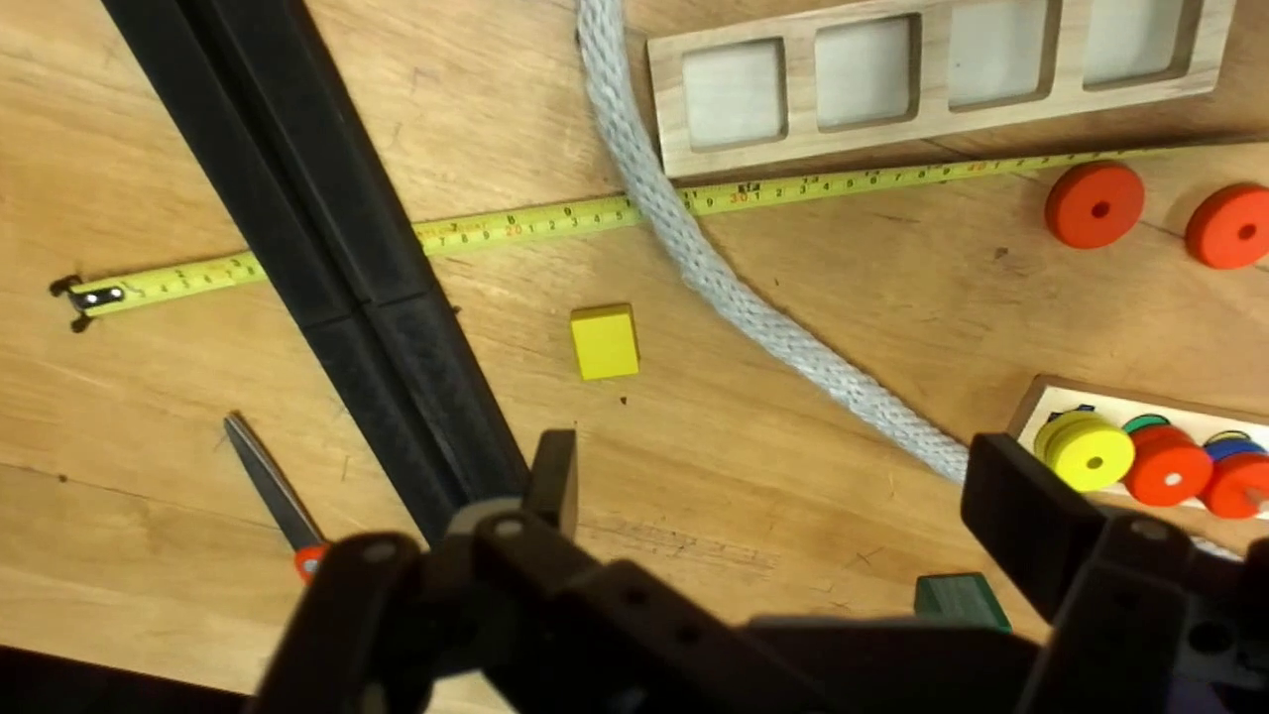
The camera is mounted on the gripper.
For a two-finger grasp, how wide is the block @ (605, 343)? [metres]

The block @ (605, 343): about 0.030 metres.

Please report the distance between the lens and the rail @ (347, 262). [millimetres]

Depth: 315 millimetres.

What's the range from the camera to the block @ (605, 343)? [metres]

Roughly 0.335 metres from the viewpoint.

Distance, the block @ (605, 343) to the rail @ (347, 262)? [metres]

About 0.118 metres.

